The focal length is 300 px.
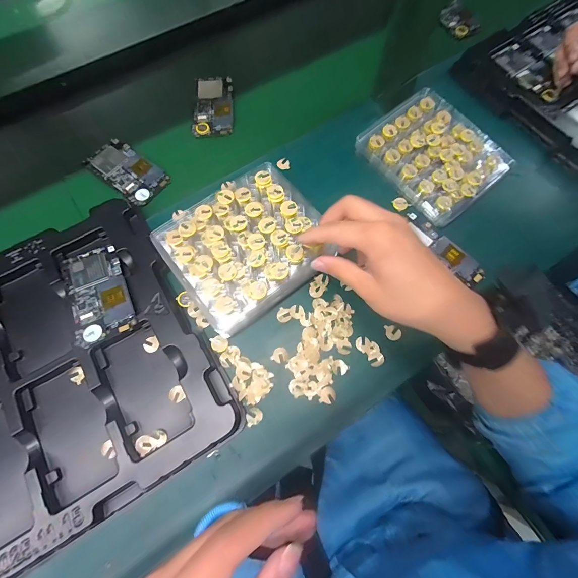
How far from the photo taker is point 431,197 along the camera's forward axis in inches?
15.84

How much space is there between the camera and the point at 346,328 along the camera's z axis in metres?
0.362

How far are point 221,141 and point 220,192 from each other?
15.9 centimetres

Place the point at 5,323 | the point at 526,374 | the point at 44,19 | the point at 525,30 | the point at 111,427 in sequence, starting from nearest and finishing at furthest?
the point at 526,374 < the point at 111,427 < the point at 5,323 < the point at 525,30 < the point at 44,19

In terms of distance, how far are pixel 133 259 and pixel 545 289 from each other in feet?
2.201

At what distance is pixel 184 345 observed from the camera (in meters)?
0.336

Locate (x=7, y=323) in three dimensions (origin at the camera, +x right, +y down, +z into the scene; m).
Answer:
(-0.332, 0.041, 0.356)

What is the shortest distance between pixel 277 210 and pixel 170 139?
0.240m

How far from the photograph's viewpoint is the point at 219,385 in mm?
335

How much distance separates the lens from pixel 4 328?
1.157 feet

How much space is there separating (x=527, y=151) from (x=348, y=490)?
1.898 ft

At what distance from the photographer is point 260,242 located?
0.340 metres

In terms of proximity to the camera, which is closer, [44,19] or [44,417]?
[44,417]

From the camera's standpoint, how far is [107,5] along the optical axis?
0.791m

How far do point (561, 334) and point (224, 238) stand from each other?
590 millimetres

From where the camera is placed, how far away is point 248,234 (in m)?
0.346

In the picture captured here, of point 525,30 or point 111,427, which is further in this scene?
point 525,30

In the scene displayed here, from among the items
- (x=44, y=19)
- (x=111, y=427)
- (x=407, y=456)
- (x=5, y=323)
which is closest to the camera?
(x=111, y=427)

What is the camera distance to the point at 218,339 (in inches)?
14.01

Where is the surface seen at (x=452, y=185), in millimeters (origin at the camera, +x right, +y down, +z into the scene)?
(217, -138, 401)

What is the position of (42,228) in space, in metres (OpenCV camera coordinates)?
(-0.727, -0.179, 0.888)

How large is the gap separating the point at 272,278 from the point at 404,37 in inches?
14.23

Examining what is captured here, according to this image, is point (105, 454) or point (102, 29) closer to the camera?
point (105, 454)
